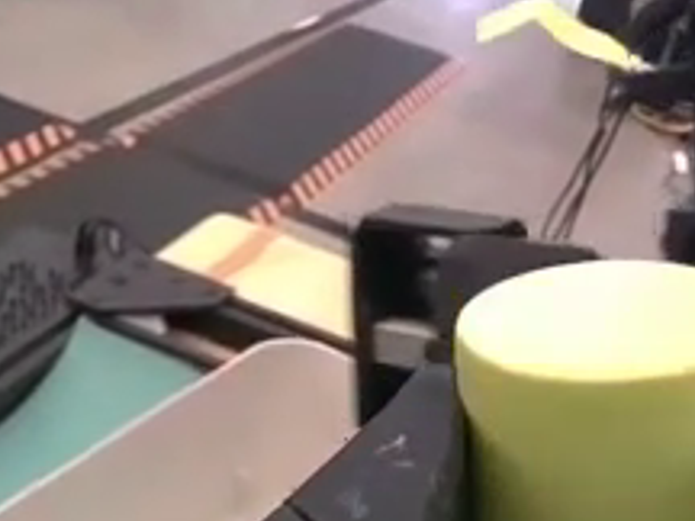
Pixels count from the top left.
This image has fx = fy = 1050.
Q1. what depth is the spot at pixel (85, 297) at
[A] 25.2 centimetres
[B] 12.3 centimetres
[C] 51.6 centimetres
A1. C

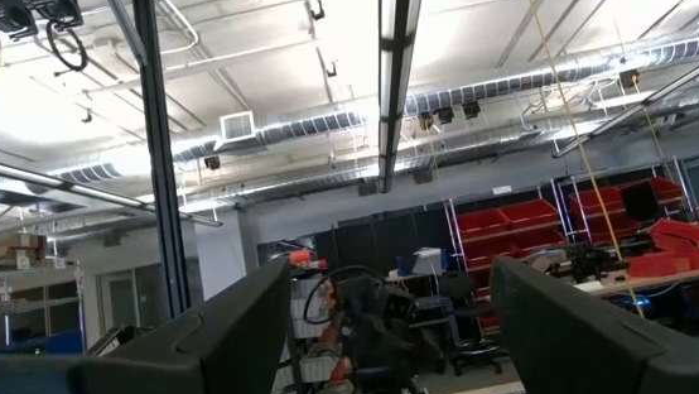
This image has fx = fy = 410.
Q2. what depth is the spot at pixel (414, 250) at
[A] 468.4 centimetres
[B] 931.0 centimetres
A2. A

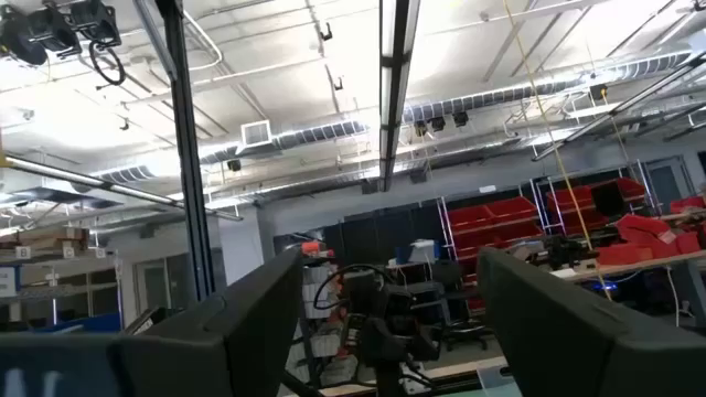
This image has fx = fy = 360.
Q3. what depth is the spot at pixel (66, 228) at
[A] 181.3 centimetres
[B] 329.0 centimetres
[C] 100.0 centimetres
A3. B

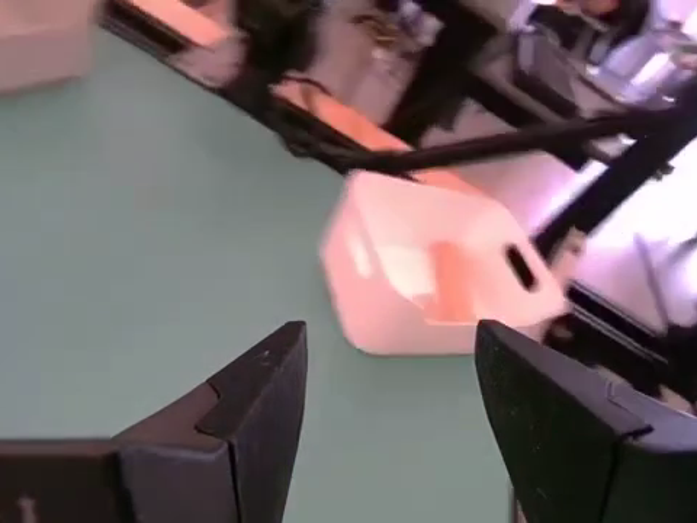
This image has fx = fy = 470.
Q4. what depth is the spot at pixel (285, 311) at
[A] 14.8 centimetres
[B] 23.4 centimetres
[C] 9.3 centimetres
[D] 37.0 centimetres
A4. D

